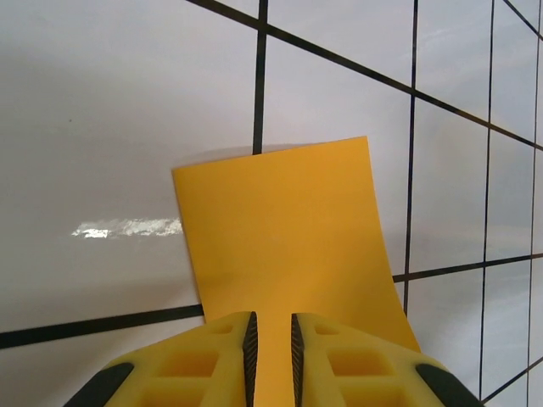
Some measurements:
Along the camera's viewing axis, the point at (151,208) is 3.9 inches out.
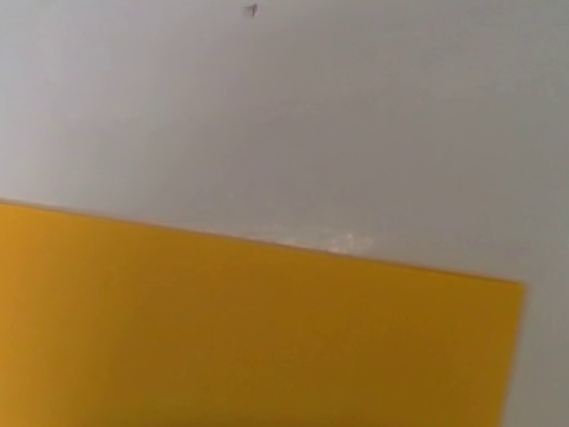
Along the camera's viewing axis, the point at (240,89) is 3.5 inches out.
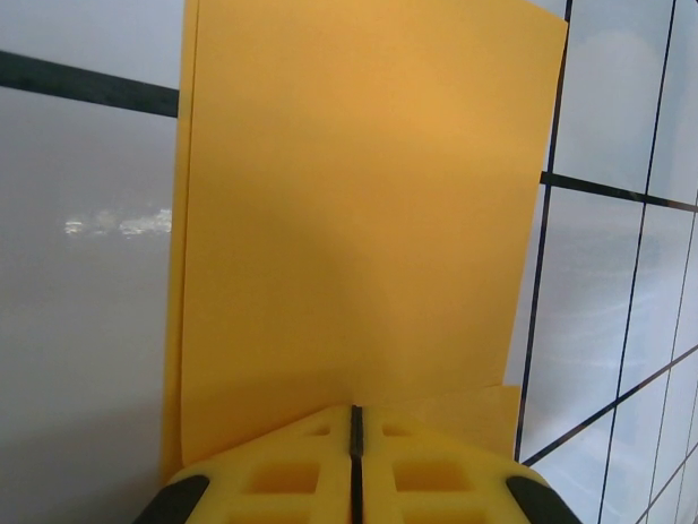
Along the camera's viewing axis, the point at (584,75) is 5.9 inches out.
